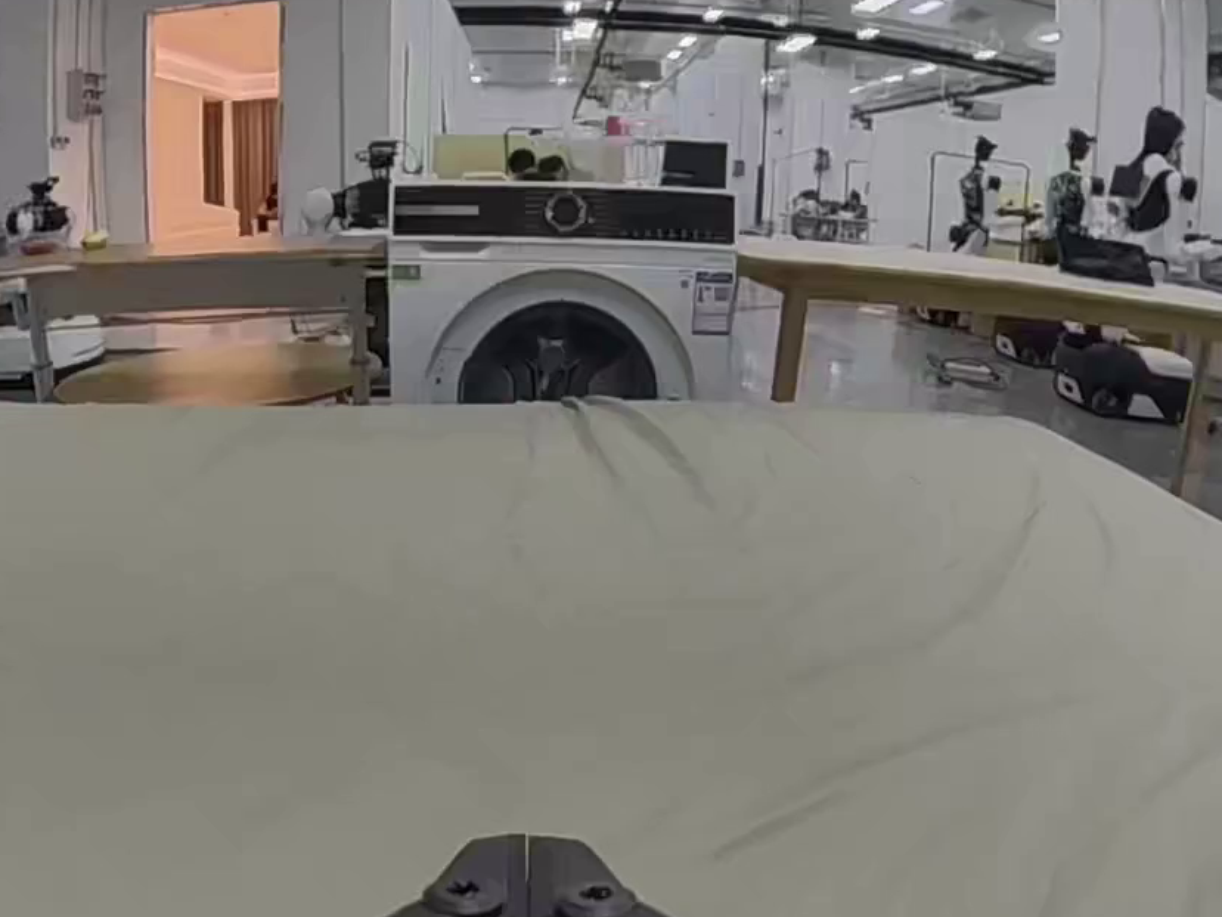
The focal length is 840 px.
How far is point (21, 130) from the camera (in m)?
5.006
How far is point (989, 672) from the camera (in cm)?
42.7
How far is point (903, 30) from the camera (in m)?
7.273
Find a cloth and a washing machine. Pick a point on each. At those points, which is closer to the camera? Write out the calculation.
Cloth: pixel (924, 709), depth: about 39.8 cm
Washing machine: pixel (520, 284), depth: about 135.3 cm
Depths: 39.8 < 135.3
Answer: cloth
